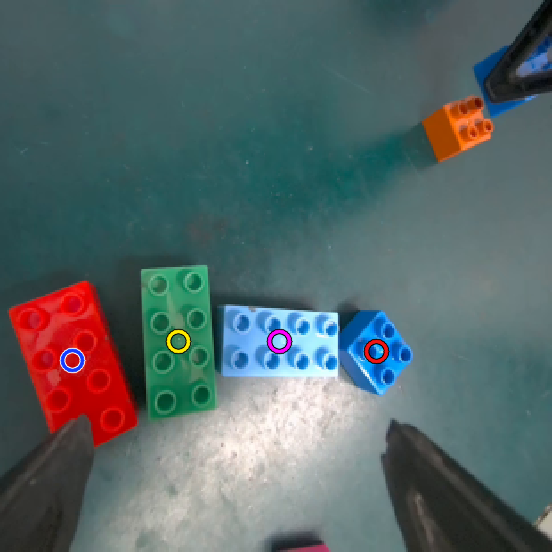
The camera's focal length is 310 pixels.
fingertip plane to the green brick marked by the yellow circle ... 5cm.
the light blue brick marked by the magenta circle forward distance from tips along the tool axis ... 6cm.
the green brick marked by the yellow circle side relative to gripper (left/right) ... Left.
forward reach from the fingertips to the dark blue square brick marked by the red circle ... 7cm.
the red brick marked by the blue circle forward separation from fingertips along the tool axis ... 4cm.
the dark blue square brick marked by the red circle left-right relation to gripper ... Right.
